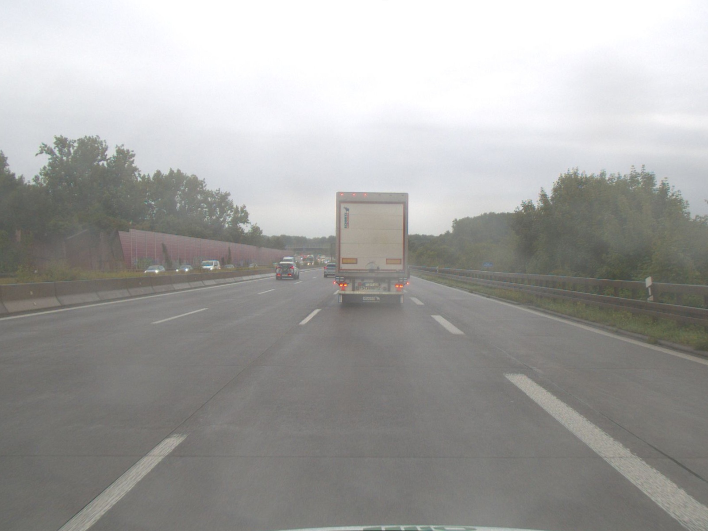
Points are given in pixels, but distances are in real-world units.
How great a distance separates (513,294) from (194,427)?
24886 mm

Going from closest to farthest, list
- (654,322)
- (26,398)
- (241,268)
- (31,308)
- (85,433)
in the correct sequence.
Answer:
(85,433)
(26,398)
(654,322)
(31,308)
(241,268)

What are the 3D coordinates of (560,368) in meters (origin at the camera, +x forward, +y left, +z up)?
(10.49, -3.06, -1.46)

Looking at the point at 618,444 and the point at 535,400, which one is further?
the point at 535,400

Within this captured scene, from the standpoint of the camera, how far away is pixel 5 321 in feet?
60.1

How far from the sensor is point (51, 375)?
31.6ft

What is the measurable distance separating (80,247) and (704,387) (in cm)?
7911

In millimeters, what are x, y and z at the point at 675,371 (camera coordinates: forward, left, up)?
(10423, -4770, -1503)

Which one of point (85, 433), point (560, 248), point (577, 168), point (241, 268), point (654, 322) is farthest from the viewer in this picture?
point (241, 268)

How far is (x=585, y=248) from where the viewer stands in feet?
123

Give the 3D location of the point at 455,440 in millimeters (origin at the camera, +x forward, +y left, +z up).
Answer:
(6380, -913, -1493)

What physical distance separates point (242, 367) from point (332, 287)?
1407 cm

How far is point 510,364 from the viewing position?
36.1 feet

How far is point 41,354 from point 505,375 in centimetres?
743

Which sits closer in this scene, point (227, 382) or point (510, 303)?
point (227, 382)

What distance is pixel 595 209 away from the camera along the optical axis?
3979 centimetres

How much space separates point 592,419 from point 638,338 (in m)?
9.11

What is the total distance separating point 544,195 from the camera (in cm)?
4201

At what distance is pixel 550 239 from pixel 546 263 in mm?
2988

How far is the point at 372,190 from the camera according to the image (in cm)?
2464

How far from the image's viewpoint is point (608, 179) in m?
41.7

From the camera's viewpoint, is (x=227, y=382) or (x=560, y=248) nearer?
(x=227, y=382)

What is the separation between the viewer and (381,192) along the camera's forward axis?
80.8ft
